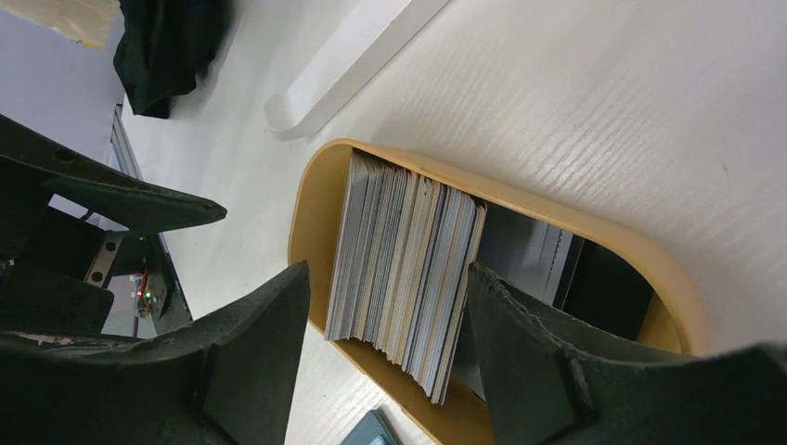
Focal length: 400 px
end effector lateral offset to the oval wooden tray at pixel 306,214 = Left 43 millimeters
